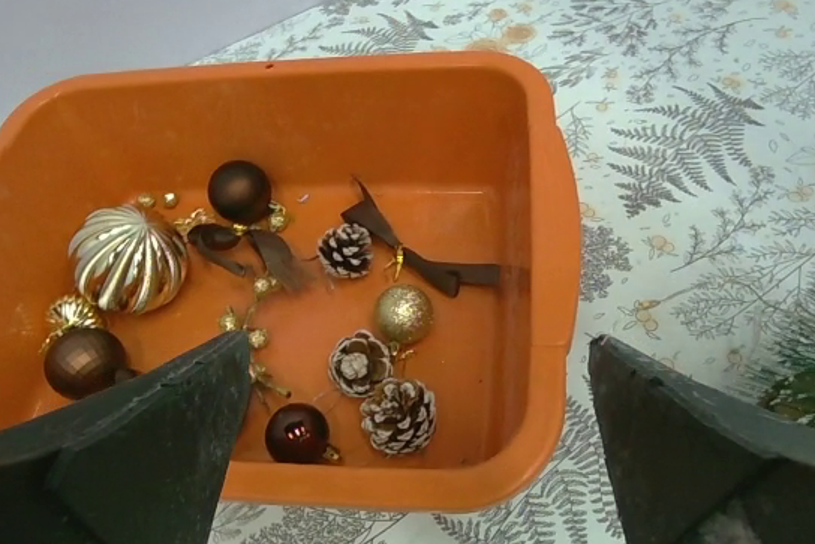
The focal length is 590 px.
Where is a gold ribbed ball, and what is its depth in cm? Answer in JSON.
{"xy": [126, 257], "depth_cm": 37.8}
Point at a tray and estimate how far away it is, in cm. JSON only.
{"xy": [547, 191], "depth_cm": 30.9}
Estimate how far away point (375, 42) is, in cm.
57.3
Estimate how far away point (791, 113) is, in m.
0.45
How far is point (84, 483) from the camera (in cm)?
7.7
